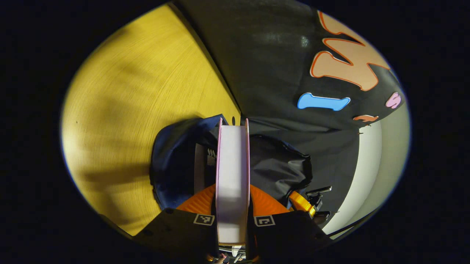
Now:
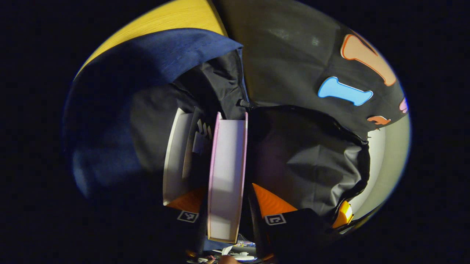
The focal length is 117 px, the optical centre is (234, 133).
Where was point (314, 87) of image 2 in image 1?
[293, 102]
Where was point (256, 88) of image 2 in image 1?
[245, 107]
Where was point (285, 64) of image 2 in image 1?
[265, 90]
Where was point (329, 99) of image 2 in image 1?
[308, 109]
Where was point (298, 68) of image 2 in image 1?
[276, 91]
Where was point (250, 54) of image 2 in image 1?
[237, 85]
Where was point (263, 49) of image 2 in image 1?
[246, 81]
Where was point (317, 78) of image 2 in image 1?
[293, 95]
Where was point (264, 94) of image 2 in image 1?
[253, 110]
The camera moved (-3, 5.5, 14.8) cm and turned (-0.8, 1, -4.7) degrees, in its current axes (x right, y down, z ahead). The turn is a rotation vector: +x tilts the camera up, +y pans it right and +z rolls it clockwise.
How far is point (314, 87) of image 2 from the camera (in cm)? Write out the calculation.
Same point in image 1: (293, 102)
Lens distortion: too large to triangulate
Depth ≈ 35.5 cm
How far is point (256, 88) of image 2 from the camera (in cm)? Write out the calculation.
Same point in image 1: (245, 107)
Lens distortion: too large to triangulate
Depth ≈ 46.7 cm
